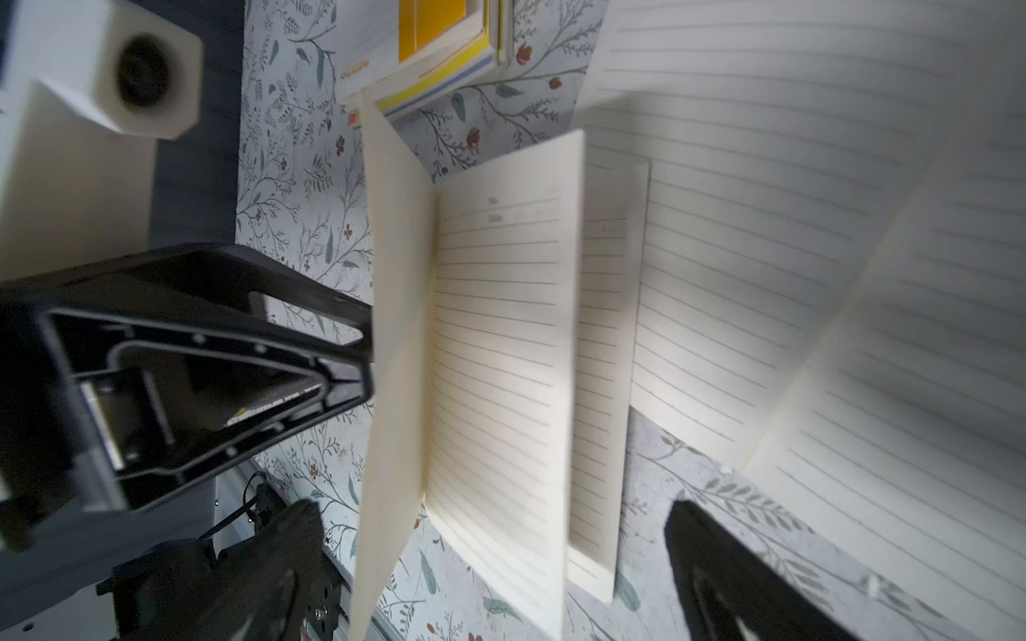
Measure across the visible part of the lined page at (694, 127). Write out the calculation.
Real span ≈ 14.4 cm
Endpoints: (591, 63), (878, 241)
Span in pixels = √((878 - 591)² + (241 - 63)²) = 338 px
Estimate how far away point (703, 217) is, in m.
0.16
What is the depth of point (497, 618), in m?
0.23
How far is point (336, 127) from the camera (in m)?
0.35
